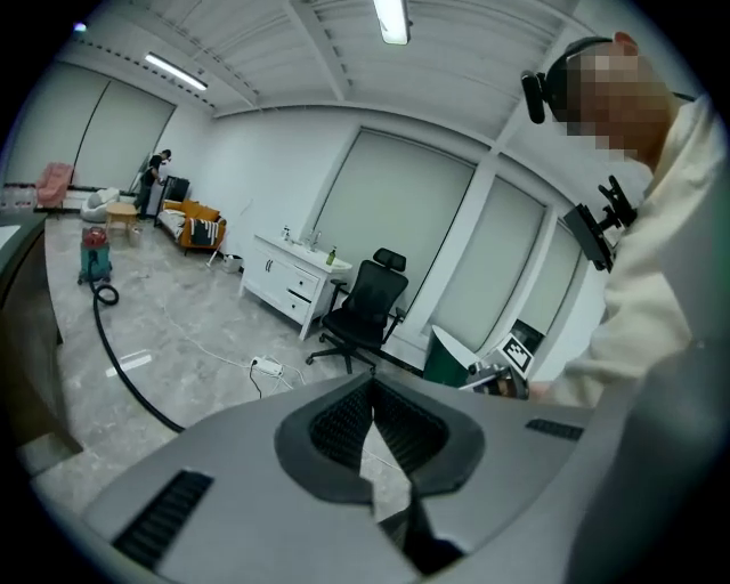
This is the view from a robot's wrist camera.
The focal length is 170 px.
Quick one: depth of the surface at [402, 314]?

1.32 m

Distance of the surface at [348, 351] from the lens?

1.49 m

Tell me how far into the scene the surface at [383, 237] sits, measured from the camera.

1.90 m

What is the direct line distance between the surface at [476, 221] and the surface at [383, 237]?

1.01 m

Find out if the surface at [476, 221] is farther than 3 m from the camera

no

